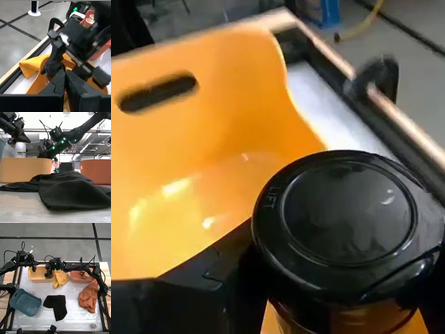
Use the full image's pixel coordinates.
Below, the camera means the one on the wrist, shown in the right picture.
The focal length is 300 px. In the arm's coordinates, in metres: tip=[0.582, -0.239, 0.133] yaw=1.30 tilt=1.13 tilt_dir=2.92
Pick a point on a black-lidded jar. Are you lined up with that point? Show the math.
Black-lidded jar: at (345, 223)
Going straight down, the gripper lands at: (341, 218)
Error right in the image ≈ 0.001 m
Error up in the image ≈ -0.021 m
Image right, in the arm's axes = (cos(yaw), sin(yaw)) = (cos(1.30), sin(1.30)) = (0.267, 0.964)
Image up, in the arm's axes = (-sin(yaw), cos(yaw)) = (-0.964, 0.267)
Move = error right × image right + error up × image up = 0.001 × (0.267, 0.964) + (-0.021) × (-0.964, 0.267) = (0.021, -0.005) m
New position = tip + move = (0.582, -0.239) + (0.021, -0.005) = (0.603, -0.244) m
Distance to move = √(0.021² + (-0.005)²) = 0.022 m
Lined up (within 0.02 m)? 0.022 ≥ 0.02, so no
